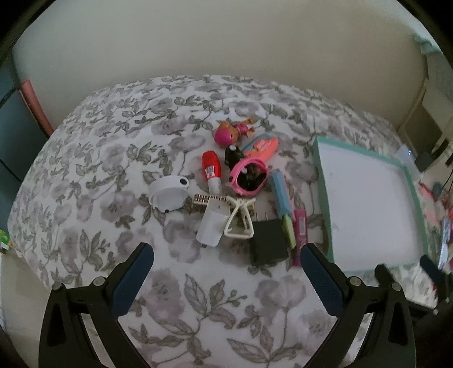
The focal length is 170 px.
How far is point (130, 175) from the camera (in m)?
0.271
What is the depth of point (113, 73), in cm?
47.4
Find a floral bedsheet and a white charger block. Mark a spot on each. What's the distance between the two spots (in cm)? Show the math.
Floral bedsheet: at (205, 308), depth: about 17.5 cm
White charger block: at (216, 216), depth: about 18.0 cm
Difference across the image: about 11.4 cm
Depth difference = 18.0 - 17.5 = 0.5 cm
Total distance = sqrt(difference across the image^2 + depth difference^2) = sqrt(11.4^2 + 0.5^2) = 11.4 cm
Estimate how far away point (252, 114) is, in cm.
33.8
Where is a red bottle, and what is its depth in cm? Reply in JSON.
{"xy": [209, 160], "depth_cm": 25.7}
